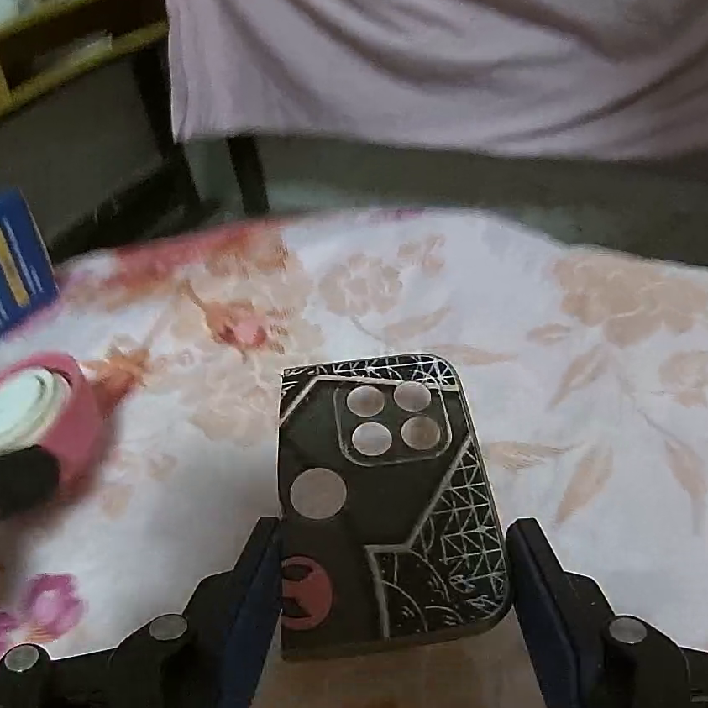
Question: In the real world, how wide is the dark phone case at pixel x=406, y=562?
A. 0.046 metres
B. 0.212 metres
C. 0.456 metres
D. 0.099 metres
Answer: A. 0.046 metres

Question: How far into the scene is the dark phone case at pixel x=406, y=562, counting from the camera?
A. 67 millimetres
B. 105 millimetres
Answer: B. 105 millimetres

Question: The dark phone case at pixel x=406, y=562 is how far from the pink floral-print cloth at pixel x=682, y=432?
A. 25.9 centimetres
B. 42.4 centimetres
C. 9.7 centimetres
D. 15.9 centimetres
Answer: C. 9.7 centimetres

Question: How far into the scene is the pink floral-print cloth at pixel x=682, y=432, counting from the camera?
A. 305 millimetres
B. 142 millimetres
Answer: B. 142 millimetres

